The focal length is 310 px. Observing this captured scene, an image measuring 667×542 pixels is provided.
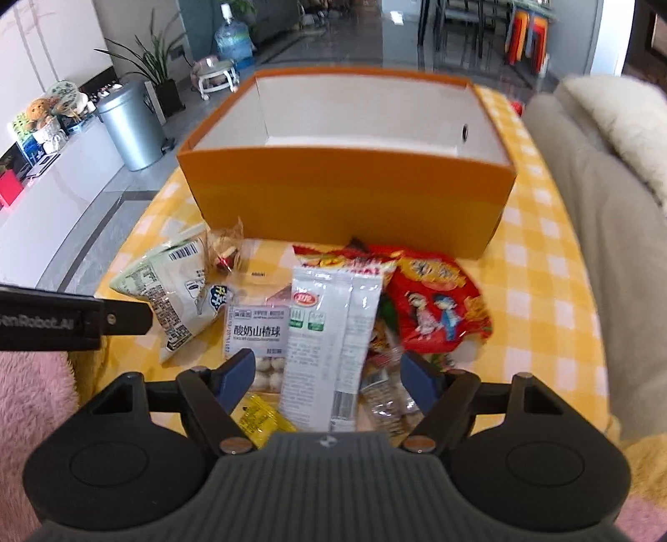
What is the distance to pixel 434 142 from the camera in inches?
15.98

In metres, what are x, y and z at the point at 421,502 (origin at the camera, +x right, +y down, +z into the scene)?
(0.015, 0.036, 0.040)

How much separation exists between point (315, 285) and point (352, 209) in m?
0.09

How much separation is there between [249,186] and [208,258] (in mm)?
75

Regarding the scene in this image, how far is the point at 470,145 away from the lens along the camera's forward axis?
0.34 metres

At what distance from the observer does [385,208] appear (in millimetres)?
261

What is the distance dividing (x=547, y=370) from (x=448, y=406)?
8.84 inches

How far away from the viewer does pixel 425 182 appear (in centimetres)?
23.0

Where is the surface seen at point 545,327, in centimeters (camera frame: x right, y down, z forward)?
(20.4, 4.3, 24.3)

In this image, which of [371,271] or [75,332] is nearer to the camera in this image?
[75,332]

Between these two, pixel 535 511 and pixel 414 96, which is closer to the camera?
pixel 535 511

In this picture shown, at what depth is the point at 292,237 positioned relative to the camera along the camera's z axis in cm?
31.5

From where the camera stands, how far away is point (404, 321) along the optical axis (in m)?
0.21

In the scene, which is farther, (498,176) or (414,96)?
(414,96)

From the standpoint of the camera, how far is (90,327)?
9.7 cm

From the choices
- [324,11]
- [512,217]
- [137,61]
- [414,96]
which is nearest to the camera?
[512,217]

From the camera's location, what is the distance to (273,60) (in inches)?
80.00

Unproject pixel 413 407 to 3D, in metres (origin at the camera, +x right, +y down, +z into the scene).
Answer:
(0.055, 0.083, 0.189)

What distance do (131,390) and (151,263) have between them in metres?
0.20

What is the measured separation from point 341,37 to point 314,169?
312.7 cm

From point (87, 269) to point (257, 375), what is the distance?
1.07m

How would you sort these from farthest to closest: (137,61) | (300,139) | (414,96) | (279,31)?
1. (279,31)
2. (137,61)
3. (300,139)
4. (414,96)

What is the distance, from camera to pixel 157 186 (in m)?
1.11
